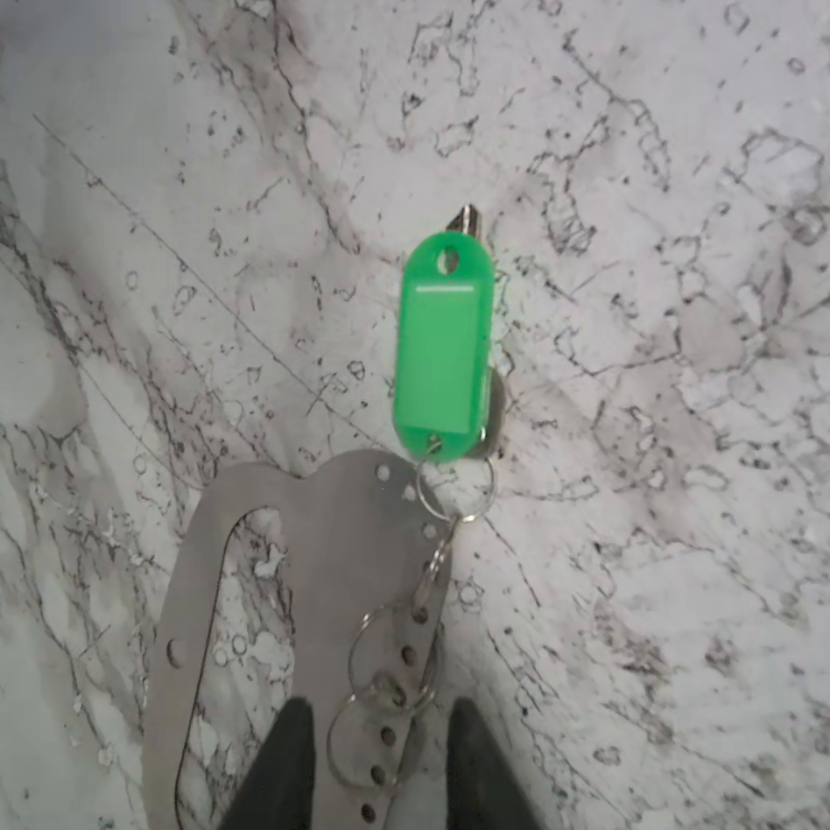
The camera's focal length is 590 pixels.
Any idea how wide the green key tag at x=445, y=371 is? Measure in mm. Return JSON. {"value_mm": 21}
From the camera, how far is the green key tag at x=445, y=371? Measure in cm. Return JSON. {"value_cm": 13.2}
